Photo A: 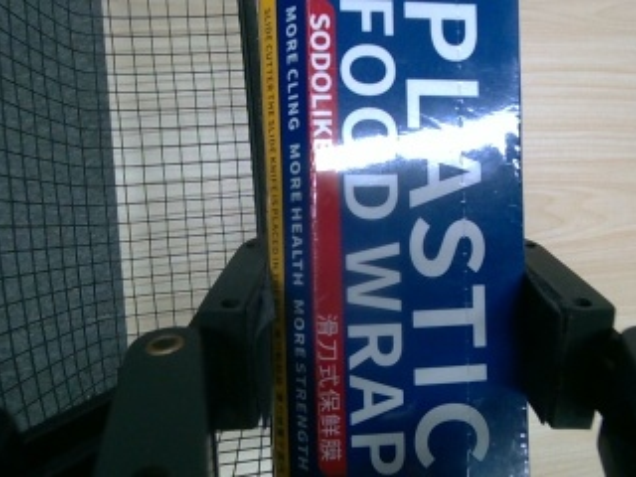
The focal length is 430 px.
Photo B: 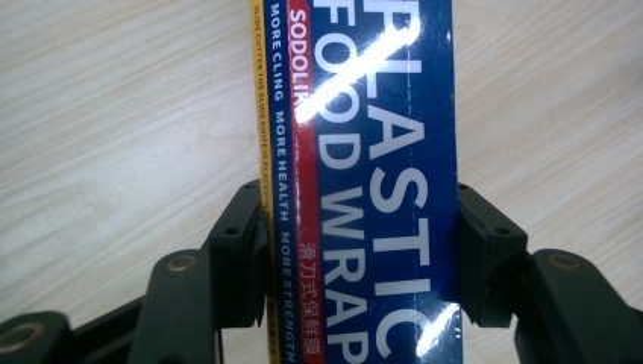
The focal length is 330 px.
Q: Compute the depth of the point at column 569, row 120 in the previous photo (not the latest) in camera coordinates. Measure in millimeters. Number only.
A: 361
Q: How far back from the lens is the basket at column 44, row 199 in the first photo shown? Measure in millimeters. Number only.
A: 940
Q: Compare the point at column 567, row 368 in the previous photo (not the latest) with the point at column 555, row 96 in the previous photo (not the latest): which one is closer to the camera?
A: point at column 567, row 368 in the previous photo (not the latest)
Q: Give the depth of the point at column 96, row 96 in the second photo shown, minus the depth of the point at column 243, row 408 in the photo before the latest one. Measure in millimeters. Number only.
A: 88
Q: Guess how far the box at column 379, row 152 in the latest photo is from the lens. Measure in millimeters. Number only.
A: 80
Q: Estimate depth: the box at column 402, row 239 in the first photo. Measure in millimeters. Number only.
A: 79
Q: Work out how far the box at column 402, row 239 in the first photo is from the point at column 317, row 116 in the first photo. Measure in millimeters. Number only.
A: 27
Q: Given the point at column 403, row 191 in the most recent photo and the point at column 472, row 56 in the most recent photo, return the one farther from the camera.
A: point at column 472, row 56 in the most recent photo
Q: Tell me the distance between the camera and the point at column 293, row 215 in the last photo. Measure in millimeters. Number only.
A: 78
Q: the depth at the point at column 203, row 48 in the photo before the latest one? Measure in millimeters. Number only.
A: 332
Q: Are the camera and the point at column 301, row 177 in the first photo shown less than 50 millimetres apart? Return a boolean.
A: False
